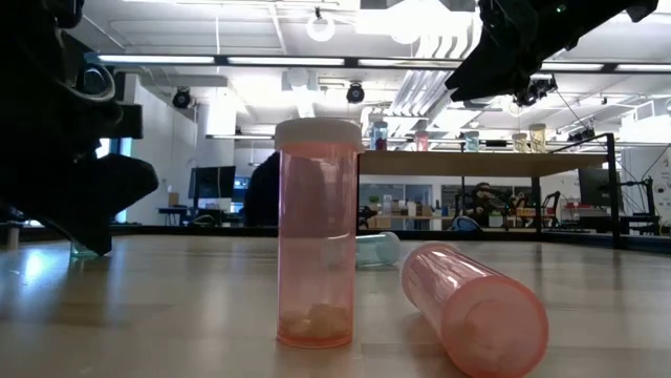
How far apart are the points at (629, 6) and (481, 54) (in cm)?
16.1
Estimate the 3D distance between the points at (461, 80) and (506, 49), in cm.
5.9
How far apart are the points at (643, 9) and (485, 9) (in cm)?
15.9
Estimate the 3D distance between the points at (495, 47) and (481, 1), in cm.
7.4
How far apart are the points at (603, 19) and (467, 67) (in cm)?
14.8
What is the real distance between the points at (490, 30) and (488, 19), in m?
0.10
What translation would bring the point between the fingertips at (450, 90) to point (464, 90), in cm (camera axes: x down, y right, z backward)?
-0.3, 2.4, -1.2
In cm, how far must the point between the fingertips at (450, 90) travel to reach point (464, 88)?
2.8
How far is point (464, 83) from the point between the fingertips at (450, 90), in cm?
3.2
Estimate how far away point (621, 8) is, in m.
0.37
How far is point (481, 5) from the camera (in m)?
0.44
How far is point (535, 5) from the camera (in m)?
0.39
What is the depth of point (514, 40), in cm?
37.1
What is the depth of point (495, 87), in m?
0.45
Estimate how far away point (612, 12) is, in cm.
37.3
